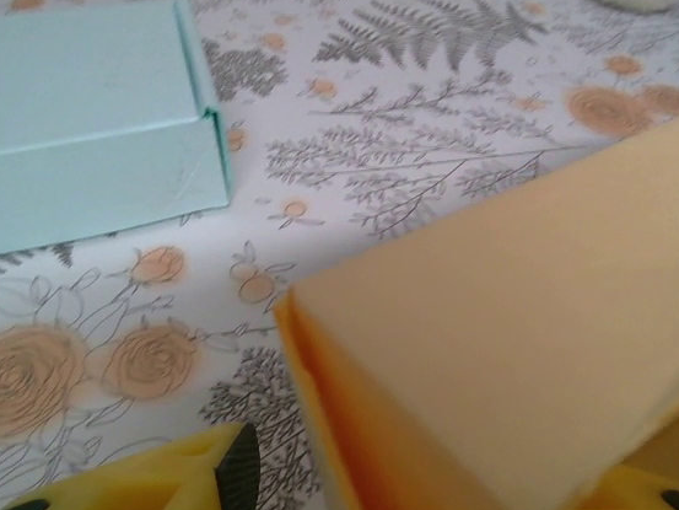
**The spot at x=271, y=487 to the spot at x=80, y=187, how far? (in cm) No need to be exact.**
Looks like 12 cm.

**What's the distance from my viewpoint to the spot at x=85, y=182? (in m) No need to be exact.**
The spot at x=85, y=182 sits about 0.17 m away.

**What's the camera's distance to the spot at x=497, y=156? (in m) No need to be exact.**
Depth: 0.23 m.

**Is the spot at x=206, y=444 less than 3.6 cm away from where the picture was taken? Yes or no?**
no

